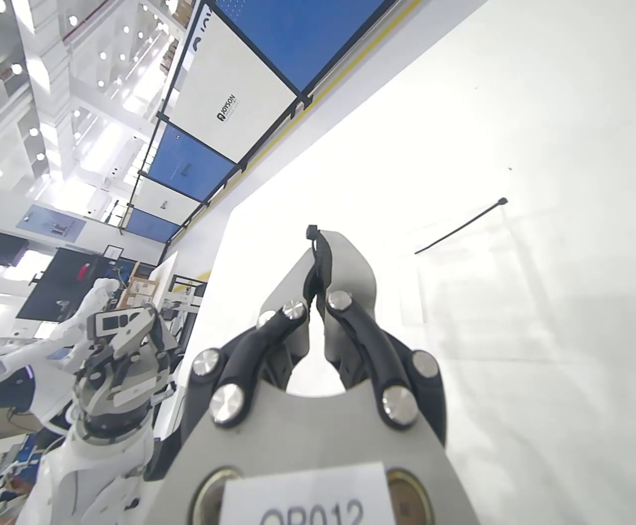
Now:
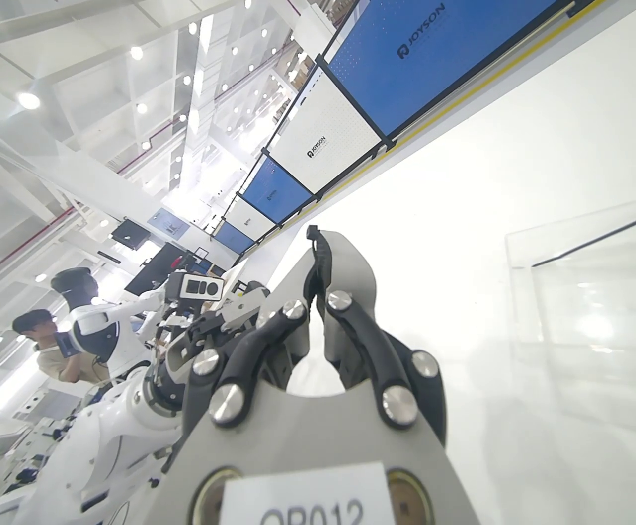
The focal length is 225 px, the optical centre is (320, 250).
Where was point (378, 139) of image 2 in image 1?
[293, 95]
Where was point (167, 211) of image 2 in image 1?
[43, 208]
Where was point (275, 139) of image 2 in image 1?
[173, 96]
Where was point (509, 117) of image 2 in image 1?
[398, 106]
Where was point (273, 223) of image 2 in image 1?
[197, 202]
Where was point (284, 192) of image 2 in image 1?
[201, 164]
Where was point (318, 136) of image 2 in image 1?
[225, 94]
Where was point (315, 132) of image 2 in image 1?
[220, 89]
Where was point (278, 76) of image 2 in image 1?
[152, 6]
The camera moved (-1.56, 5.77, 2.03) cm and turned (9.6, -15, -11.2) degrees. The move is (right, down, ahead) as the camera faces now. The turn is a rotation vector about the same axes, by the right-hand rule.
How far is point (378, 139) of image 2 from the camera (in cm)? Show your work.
In image 1: (293, 95)
Lens distortion: small
With the camera's turn undone = (293, 95) rotated by (-9.6, 15, 11.2) degrees = (377, 146)
Parallax in y = 146 - 139 = 7 px, too small to triangulate
Estimated depth ≈ 245.1 cm
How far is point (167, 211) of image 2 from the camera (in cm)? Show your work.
In image 1: (43, 208)
Lens distortion: too large to triangulate
Estimated depth ≈ 526.2 cm
